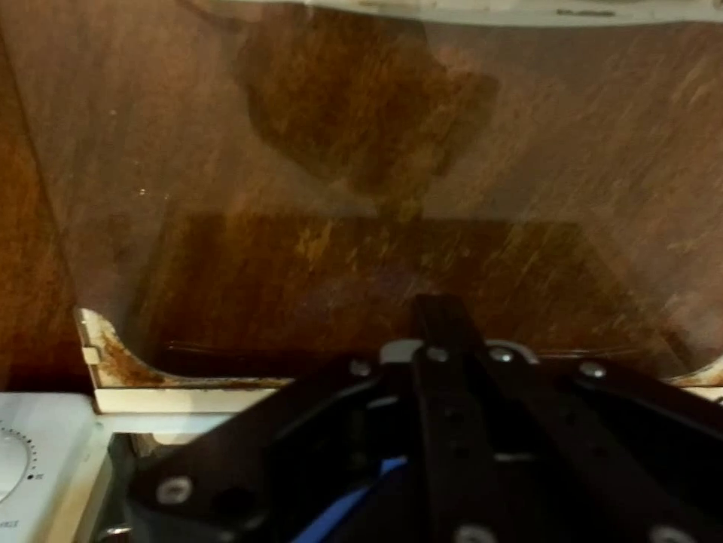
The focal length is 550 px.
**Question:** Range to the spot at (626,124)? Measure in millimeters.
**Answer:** 211 mm from the camera.

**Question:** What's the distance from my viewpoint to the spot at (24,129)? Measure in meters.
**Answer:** About 0.187 m from the camera.

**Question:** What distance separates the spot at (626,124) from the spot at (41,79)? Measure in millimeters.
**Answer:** approx 208 mm

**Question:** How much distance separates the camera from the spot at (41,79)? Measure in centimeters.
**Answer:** 18.0 cm or so.

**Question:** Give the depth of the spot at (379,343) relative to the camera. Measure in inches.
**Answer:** About 9.9 in.

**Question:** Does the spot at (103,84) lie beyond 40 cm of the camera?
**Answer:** No

